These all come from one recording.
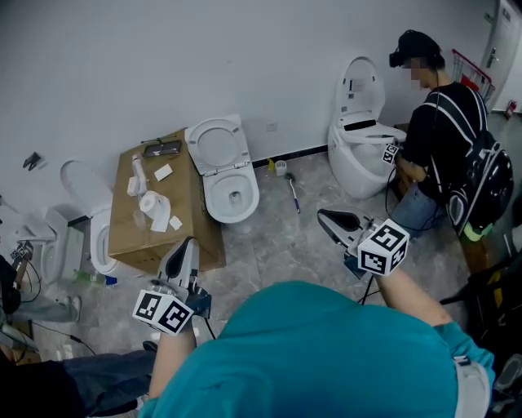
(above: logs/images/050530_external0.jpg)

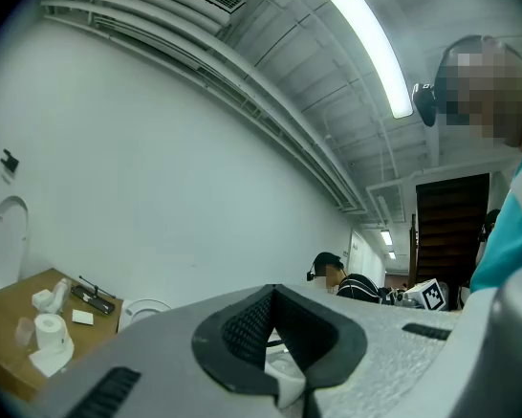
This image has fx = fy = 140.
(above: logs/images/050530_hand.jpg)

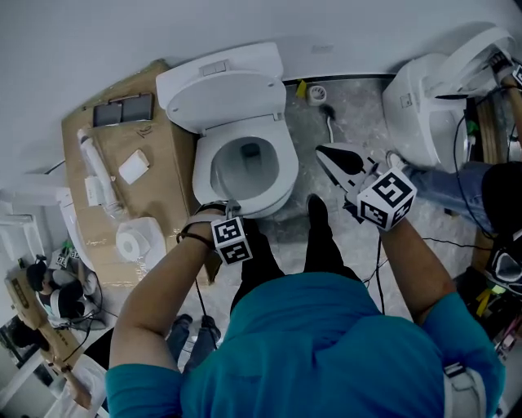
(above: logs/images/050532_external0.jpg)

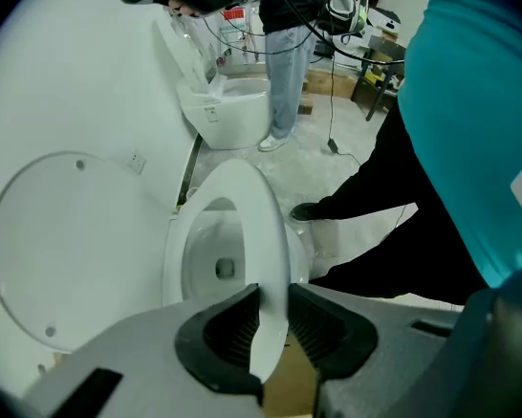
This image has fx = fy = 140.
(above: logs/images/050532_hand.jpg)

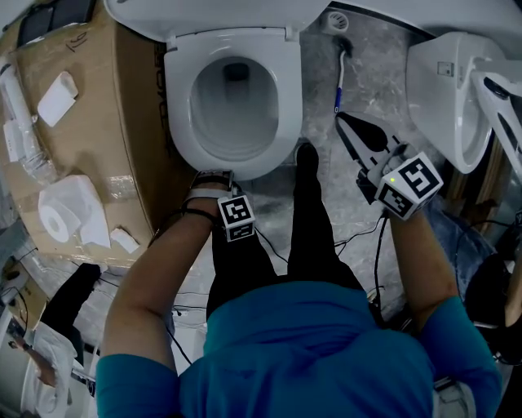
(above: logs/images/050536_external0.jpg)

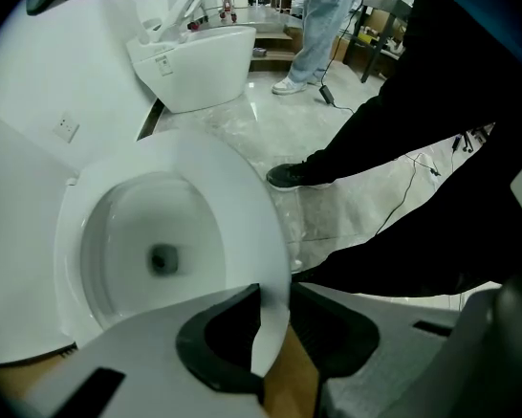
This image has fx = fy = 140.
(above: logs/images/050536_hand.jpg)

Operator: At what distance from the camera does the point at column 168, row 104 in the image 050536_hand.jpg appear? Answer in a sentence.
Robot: I'd estimate 0.70 metres.
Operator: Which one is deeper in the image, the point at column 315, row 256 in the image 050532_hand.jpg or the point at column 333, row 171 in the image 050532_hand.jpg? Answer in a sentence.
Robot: My answer is the point at column 333, row 171 in the image 050532_hand.jpg.
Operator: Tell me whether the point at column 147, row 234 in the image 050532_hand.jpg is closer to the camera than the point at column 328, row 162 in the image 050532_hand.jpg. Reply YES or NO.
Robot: YES
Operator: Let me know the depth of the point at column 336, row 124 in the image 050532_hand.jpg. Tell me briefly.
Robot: Depth: 1.14 metres.
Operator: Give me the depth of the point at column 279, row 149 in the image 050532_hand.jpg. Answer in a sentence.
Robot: The point at column 279, row 149 in the image 050532_hand.jpg sits about 1.04 metres away.
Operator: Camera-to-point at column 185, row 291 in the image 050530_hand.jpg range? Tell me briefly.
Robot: Around 0.94 metres.
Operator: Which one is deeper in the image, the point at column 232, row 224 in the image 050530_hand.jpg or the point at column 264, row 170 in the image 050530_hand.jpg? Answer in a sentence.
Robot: The point at column 264, row 170 in the image 050530_hand.jpg is the farther one.
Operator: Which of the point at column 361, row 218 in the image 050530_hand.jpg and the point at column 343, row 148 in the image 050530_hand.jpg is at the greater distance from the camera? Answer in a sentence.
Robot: The point at column 361, row 218 in the image 050530_hand.jpg is the more distant one.
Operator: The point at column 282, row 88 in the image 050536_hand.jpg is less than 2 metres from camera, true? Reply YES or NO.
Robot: YES
